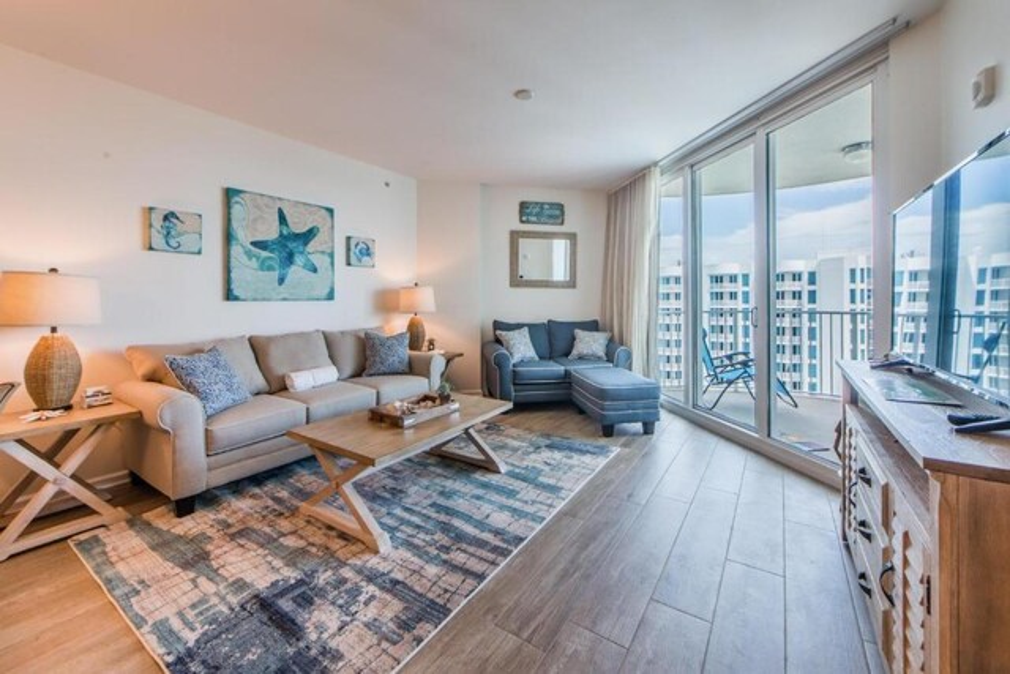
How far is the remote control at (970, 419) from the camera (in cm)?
105.2
